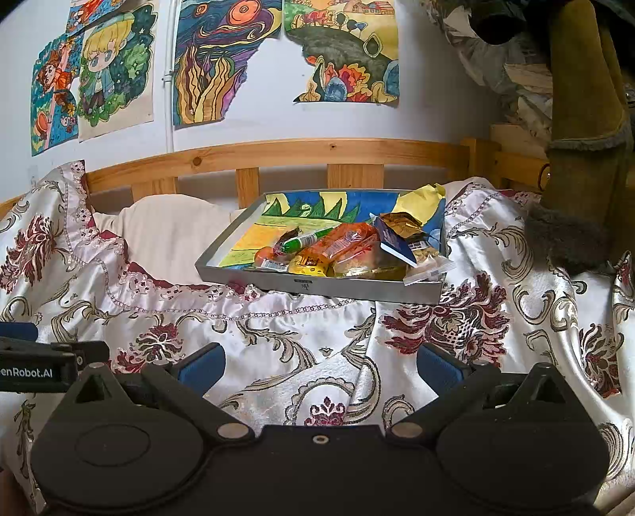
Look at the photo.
**Seen from the camera, which is farther off, the wooden bed rail near <278, 155> or the orange packet near <349, 242>?**
The wooden bed rail

**So how far away from us is the point at <355, 277> in this picture (cm)?**
About 34.0 centimetres

**Can you tell how far the dark blue packet near <395, 242> is from the camera (cm)?**
About 32.6 centimetres

